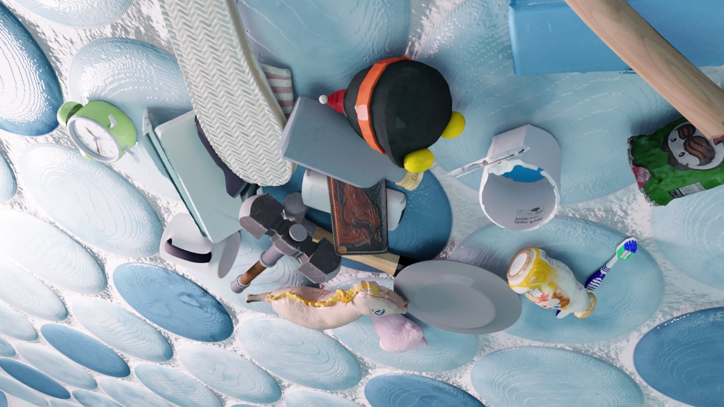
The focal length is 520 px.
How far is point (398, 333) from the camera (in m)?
0.827
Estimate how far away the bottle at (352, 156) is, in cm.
58.1
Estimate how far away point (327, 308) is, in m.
0.769
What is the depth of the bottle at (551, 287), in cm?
65.1
